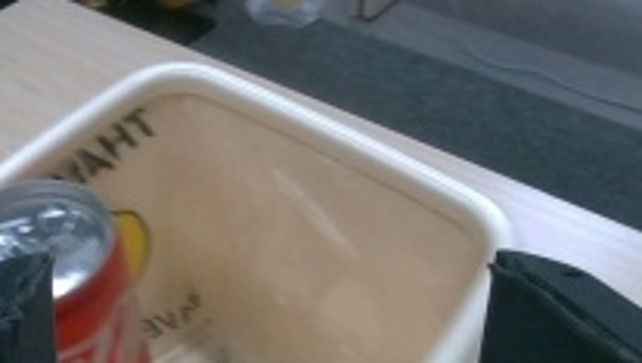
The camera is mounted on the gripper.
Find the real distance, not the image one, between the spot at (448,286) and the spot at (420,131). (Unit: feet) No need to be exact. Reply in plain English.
The vector from the spot at (448,286) to the spot at (420,131) has a length of 4 feet.

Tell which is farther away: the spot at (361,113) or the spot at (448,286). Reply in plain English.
Between the spot at (361,113) and the spot at (448,286), the one lying at greater depth is the spot at (361,113).

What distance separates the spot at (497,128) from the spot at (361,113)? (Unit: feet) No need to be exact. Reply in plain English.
A straight line from the spot at (497,128) to the spot at (361,113) would be 1 foot long.

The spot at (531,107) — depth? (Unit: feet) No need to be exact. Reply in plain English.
Looking through the camera, the spot at (531,107) is about 5 feet away.

